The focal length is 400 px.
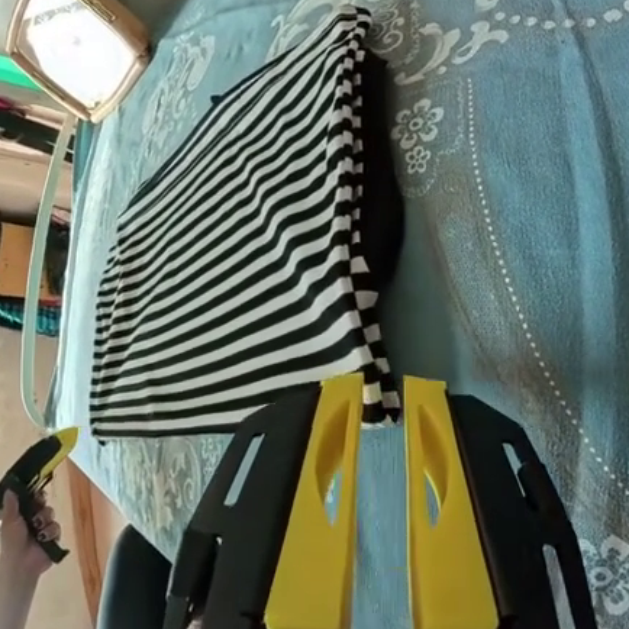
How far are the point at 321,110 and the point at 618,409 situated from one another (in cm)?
30.7

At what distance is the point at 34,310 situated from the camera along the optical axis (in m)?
1.081

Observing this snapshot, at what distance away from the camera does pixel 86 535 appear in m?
3.177

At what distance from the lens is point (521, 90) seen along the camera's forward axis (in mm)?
217

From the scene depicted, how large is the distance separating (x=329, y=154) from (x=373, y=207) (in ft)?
0.184

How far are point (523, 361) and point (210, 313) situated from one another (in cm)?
32.5

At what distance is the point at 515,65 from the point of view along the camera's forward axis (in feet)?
0.730

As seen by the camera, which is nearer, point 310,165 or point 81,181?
point 310,165

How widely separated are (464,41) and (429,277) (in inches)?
7.36

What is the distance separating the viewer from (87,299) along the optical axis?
0.909 m

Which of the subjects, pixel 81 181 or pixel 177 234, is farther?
pixel 81 181

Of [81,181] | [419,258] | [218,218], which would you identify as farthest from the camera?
[81,181]

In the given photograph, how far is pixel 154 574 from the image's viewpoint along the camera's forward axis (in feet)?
1.700

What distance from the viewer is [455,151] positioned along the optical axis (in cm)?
24.6

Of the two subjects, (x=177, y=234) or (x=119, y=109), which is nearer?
(x=177, y=234)

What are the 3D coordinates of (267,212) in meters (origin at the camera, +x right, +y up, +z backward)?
(-0.043, 0.091, -0.360)

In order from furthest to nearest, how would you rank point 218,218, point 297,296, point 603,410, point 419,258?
point 218,218 > point 297,296 > point 419,258 > point 603,410

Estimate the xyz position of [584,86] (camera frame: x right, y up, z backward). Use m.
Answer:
(0.149, 0.143, -0.187)

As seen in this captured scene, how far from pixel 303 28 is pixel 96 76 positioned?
88.5 cm

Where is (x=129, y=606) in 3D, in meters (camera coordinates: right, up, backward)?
(-0.302, -0.418, -0.482)

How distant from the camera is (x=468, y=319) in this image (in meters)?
0.221

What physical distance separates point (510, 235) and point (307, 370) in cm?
16.6

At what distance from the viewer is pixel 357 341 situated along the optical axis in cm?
24.6
